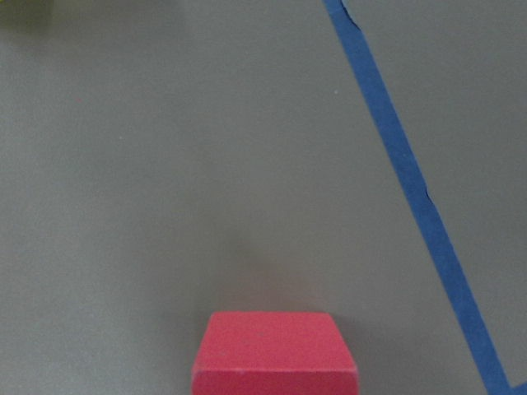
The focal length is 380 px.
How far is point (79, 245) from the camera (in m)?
0.165
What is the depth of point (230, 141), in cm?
16.3
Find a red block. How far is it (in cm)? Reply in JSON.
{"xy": [255, 353], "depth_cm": 12.4}
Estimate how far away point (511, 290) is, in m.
0.167
